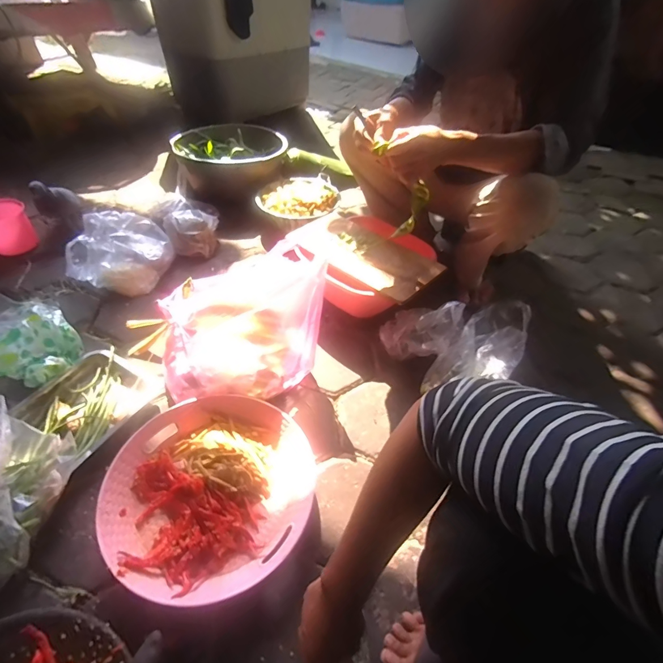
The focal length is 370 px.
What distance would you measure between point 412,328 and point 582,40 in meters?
0.62

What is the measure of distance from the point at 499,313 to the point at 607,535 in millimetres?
852

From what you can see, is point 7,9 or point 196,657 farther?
point 7,9

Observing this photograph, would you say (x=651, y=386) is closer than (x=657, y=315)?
Yes

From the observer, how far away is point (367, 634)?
0.54 metres

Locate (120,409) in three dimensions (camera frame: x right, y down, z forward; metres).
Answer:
(-0.435, 0.162, 0.760)

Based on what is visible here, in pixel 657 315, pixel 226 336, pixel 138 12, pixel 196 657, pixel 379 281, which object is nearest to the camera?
pixel 196 657

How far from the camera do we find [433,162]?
2.491ft

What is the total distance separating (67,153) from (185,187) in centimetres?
71.7

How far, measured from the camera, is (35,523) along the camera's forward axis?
1.935ft

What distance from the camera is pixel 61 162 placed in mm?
1563

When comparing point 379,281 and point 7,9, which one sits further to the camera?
point 7,9

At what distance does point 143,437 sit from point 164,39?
5.853 feet

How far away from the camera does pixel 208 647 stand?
0.53 m

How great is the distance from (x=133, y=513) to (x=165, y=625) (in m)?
0.17

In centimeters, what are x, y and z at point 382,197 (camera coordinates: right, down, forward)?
(14.5, -38.4, 105.7)

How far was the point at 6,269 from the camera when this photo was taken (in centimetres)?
102.3

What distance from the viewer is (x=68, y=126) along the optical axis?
1.57 meters

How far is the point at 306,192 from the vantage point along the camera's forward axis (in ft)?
4.11

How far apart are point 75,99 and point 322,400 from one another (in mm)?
1739

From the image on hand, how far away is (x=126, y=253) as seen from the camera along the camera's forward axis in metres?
1.00

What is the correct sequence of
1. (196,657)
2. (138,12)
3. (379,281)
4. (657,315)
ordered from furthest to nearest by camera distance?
(138,12)
(657,315)
(379,281)
(196,657)

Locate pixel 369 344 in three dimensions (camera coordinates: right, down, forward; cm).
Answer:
(9.6, 3.2, 93.1)
